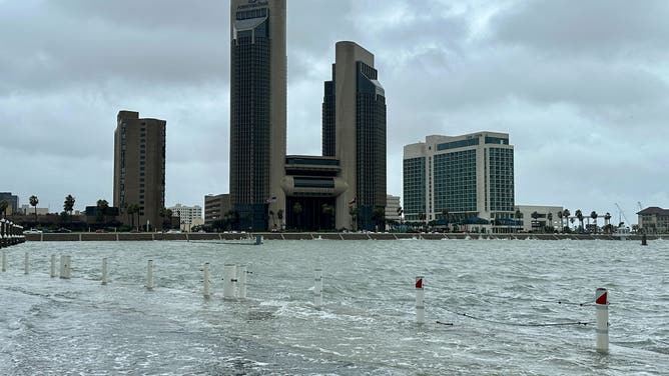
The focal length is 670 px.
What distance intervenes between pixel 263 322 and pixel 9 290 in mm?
16422

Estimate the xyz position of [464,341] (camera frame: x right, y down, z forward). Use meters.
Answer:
(3.54, 4.20, 18.19)

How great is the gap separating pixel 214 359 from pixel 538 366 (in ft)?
23.5

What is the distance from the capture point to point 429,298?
34.4 metres

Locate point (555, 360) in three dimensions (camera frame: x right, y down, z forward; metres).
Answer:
(5.15, 4.03, 15.53)

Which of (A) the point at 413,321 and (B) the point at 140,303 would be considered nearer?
(A) the point at 413,321

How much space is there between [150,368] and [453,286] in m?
31.4

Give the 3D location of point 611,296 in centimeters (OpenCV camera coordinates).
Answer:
(1561, 613, 3756)

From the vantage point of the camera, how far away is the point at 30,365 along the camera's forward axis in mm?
13773

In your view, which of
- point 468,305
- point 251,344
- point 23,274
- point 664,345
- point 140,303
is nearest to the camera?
point 251,344

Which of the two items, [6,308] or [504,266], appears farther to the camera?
[504,266]

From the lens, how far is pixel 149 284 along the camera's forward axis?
111ft

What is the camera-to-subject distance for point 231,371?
13.5m

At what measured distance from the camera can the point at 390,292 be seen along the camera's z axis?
3841 centimetres

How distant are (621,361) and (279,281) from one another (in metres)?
31.8

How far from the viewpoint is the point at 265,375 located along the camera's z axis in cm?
1317

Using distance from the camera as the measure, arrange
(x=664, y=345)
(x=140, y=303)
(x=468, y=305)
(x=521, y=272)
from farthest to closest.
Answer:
(x=521, y=272) > (x=468, y=305) > (x=140, y=303) > (x=664, y=345)

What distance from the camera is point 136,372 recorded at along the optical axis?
1333 centimetres

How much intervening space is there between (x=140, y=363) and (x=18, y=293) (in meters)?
18.5

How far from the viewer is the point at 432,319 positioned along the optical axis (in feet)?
79.6

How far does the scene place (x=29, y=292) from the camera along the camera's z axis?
3044cm

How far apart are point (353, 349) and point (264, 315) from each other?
7141mm

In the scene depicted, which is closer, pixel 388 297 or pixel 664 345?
pixel 664 345
